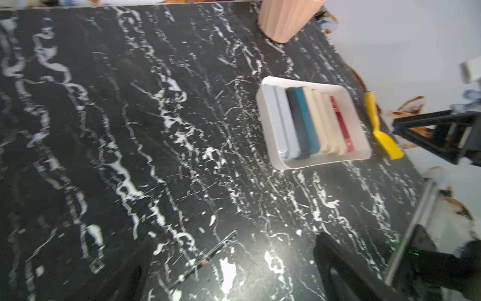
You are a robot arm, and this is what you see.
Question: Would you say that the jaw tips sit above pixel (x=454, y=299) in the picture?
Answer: yes

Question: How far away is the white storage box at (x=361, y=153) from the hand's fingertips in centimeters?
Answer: 43.1

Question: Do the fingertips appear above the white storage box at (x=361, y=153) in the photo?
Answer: no

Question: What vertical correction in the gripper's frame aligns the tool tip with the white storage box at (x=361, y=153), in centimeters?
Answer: down 10.4

